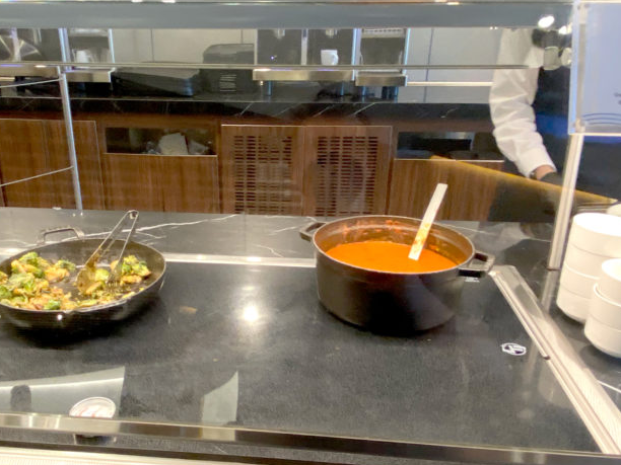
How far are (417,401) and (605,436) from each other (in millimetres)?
186

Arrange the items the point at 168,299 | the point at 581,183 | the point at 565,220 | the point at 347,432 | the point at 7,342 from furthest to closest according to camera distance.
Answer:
the point at 581,183 > the point at 565,220 > the point at 168,299 > the point at 7,342 > the point at 347,432

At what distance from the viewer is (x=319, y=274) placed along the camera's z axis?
0.85m

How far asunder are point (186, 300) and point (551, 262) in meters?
0.64

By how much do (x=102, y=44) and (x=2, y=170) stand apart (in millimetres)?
2265

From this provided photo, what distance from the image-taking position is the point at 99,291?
2.72ft

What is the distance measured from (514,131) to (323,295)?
1.51 m

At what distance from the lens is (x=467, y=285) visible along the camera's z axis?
0.97 metres

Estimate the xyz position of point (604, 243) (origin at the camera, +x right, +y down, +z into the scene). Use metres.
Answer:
(0.39, 0.02, 0.82)

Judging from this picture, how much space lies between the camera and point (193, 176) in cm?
308

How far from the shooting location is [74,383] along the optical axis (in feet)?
2.17

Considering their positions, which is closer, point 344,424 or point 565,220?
point 344,424

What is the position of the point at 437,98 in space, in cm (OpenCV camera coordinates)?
(79, -84, 375)

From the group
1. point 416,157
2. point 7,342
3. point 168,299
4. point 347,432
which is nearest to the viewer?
point 347,432

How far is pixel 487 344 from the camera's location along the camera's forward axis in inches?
31.4

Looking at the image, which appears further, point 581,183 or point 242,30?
point 581,183

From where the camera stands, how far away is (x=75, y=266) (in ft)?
3.02

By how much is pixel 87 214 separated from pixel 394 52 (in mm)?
890

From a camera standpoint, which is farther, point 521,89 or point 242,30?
point 521,89

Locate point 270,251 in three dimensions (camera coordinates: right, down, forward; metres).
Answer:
(-0.08, 0.04, 1.09)

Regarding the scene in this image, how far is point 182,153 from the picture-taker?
3.06m

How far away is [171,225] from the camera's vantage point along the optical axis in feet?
4.06

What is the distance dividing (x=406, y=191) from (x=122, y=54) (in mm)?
2197
